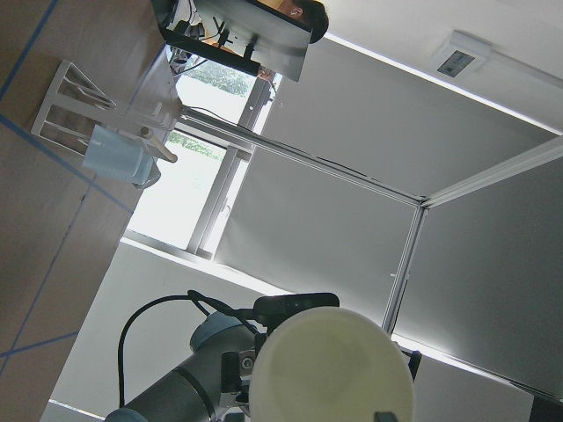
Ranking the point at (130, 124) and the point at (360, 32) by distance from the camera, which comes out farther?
The point at (360, 32).

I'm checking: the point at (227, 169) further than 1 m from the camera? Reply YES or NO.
YES.

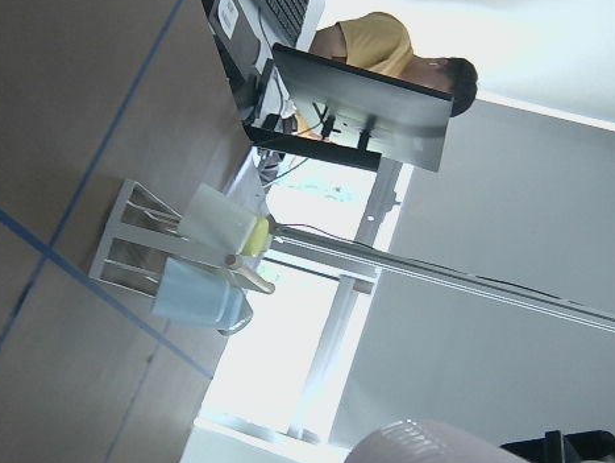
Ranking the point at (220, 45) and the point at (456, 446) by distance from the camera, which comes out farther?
The point at (220, 45).

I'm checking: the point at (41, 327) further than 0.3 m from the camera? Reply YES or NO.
YES.

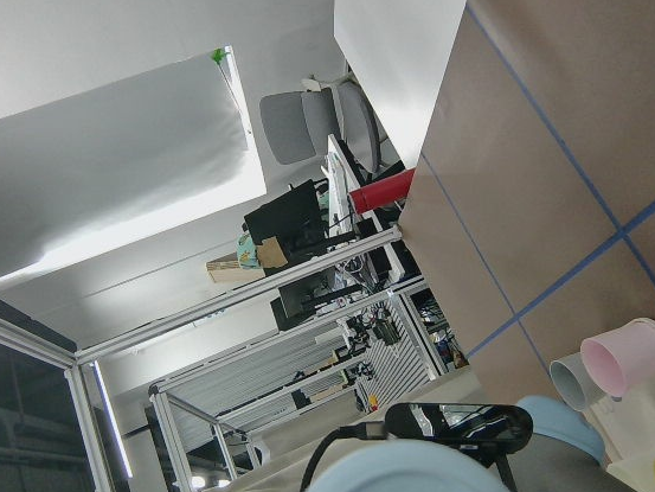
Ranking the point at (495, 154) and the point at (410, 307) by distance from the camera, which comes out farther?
The point at (410, 307).

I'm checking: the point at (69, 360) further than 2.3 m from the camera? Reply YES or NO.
NO.

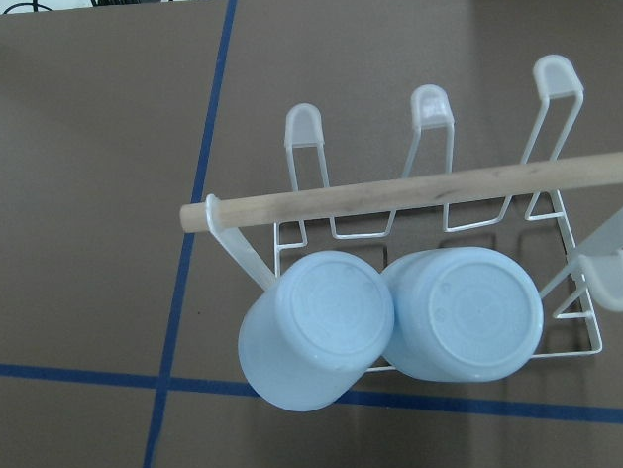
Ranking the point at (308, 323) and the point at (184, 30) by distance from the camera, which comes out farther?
The point at (184, 30).

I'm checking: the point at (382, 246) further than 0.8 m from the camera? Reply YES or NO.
NO.

